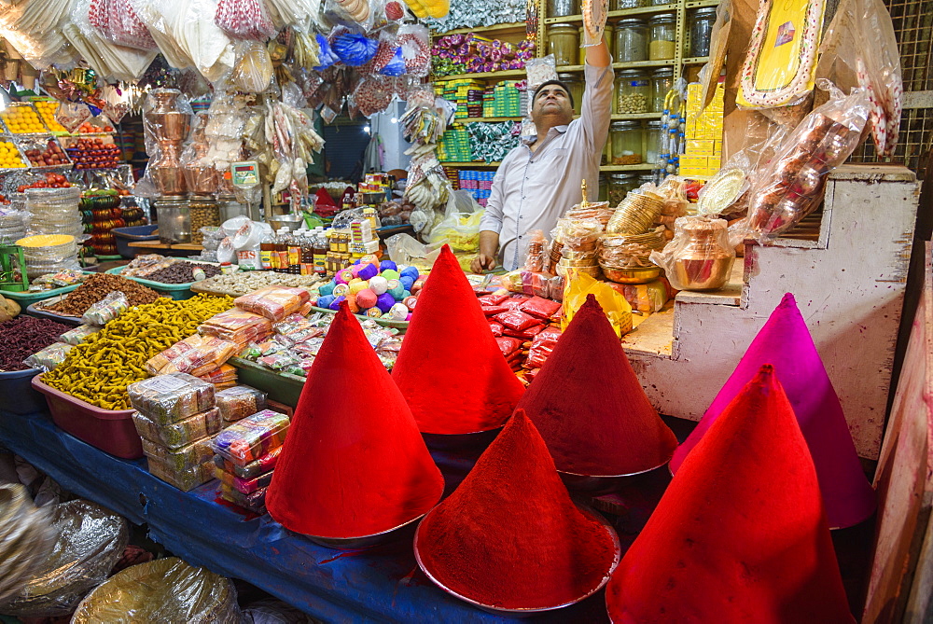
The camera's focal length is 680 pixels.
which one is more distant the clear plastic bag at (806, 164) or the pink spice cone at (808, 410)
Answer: the clear plastic bag
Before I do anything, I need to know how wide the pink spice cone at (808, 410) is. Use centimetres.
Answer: about 33.7 centimetres
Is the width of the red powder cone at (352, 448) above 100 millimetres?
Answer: yep
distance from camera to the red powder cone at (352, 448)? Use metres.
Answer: about 1.150 metres
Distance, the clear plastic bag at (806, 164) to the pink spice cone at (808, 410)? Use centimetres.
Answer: about 46.5 centimetres
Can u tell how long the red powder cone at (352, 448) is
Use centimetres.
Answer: about 39.6 centimetres
